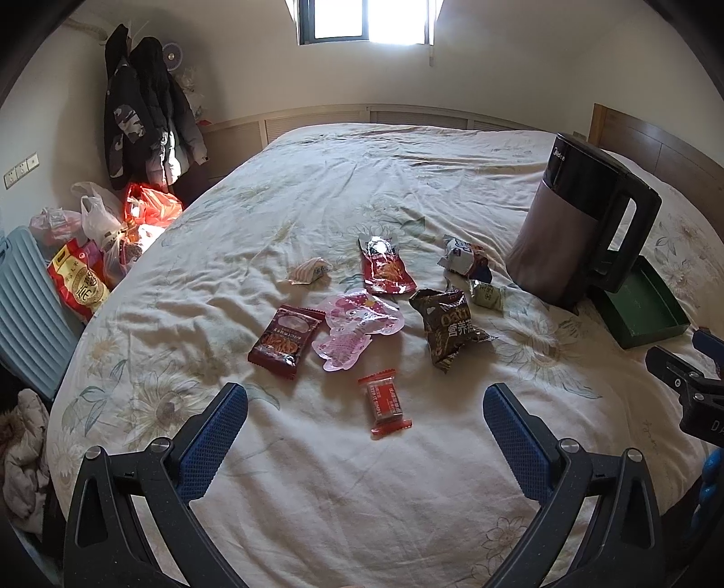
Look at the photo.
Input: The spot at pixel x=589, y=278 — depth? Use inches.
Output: 10.9in
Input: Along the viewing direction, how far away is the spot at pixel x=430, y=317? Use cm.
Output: 28.1cm
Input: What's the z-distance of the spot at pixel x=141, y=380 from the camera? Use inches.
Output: 9.7in
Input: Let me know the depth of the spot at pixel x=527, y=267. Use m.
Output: 0.363m
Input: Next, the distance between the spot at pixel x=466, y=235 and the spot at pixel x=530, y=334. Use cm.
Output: 21.9cm
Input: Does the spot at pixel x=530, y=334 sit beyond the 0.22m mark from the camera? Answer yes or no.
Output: yes
